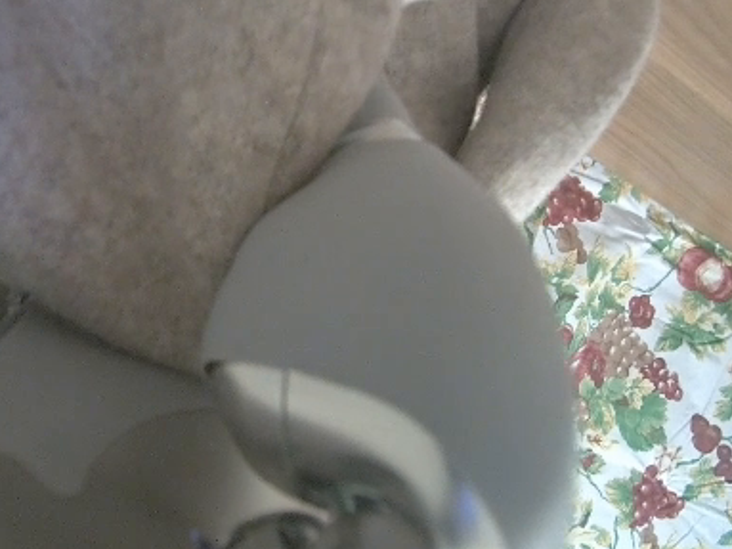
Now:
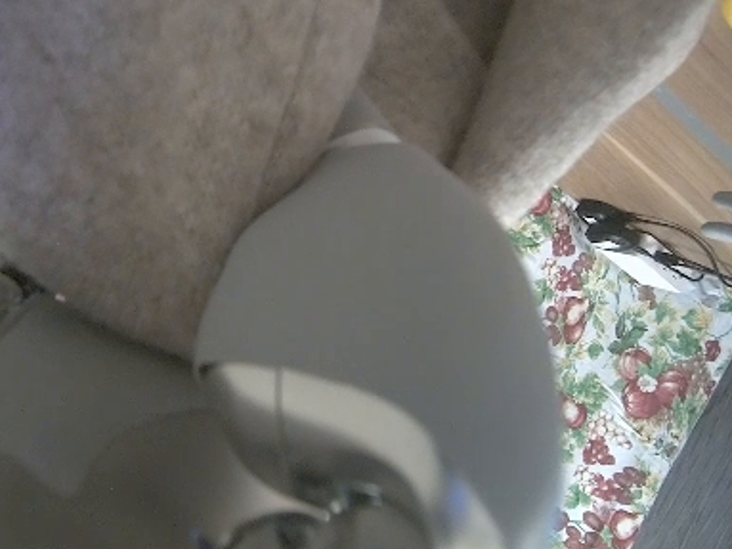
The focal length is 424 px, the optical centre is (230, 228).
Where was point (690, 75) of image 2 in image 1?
out of view
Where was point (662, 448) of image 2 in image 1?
out of view
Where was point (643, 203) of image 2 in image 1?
out of view
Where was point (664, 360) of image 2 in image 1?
out of view
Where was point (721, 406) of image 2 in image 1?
out of view
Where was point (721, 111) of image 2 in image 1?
out of view
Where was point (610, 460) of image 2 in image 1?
out of view
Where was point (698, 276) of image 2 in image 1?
out of view
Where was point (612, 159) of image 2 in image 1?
out of view
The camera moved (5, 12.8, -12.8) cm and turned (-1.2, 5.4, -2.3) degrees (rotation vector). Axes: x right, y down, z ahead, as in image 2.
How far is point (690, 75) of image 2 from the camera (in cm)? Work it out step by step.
In image 1: out of view, so can't triangulate
Depth ≈ 42.5 cm
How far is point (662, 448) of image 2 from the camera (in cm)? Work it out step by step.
In image 1: out of view, so can't triangulate
Depth ≈ 86.8 cm
